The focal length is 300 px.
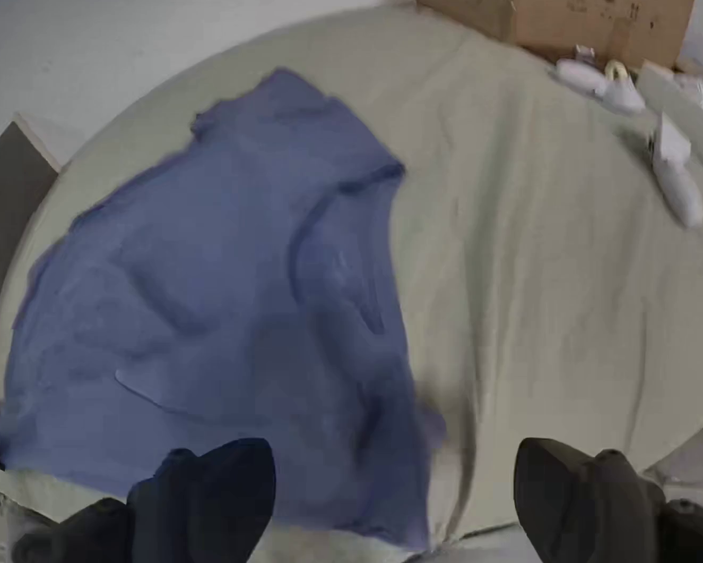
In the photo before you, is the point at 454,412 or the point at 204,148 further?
the point at 204,148

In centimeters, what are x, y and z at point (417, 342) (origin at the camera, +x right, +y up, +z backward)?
(3.7, -3.4, -16.3)

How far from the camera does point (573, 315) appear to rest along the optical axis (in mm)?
149

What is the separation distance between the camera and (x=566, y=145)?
226 mm

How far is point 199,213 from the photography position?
0.262 m

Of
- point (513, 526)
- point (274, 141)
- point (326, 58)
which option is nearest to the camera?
point (513, 526)

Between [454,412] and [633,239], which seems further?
[633,239]

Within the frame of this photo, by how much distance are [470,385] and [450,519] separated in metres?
0.074

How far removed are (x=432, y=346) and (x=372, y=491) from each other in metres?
0.085

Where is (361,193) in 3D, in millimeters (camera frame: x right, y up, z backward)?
(6, 68, -229)

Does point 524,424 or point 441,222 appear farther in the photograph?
point 441,222

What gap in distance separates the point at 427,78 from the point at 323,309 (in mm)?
325

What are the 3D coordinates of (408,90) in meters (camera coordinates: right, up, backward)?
(0.060, 0.227, -0.309)

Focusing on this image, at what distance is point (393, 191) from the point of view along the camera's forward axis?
22.4cm

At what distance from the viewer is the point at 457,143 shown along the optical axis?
0.242 metres

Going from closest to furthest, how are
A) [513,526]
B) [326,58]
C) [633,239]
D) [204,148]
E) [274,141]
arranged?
[513,526] < [633,239] < [274,141] < [204,148] < [326,58]

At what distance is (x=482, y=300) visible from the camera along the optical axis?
0.546 ft

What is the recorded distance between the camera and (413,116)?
0.902ft

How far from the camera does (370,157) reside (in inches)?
9.85

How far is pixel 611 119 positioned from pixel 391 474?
44.5cm

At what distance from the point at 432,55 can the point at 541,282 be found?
1.310ft

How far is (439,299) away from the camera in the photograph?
173mm

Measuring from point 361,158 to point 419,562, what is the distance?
0.960ft
